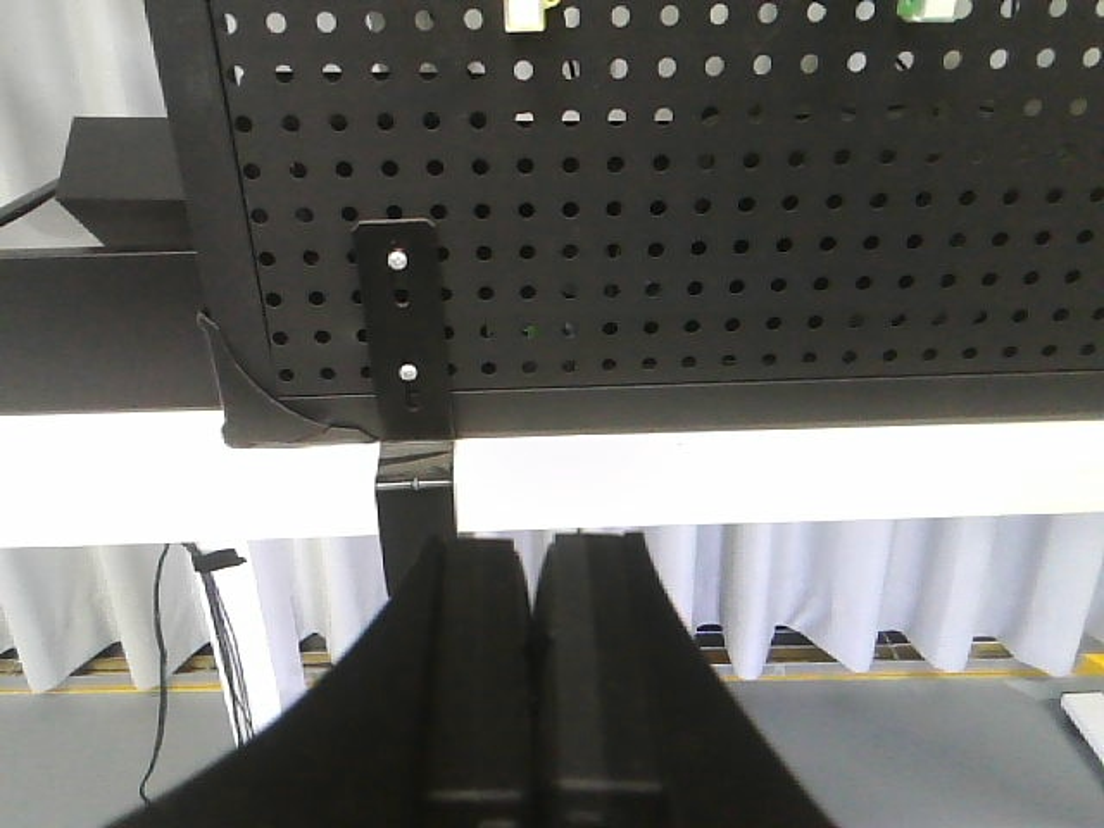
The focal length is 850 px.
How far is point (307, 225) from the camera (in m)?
0.315
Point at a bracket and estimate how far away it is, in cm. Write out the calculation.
Position in the image: (397, 250)
Edges: (379, 407), (451, 401)
Size in pixels = √((451 - 379)² + (407 - 401)²) = 72 px
Real size ≈ 2.9 cm
Depth = focal length × real size / size in pixels = 850 × 2.9 / 72 = 34.2 cm
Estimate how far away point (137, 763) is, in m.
1.192
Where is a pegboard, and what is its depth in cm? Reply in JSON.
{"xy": [677, 194], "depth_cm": 31.7}
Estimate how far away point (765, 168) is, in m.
0.313
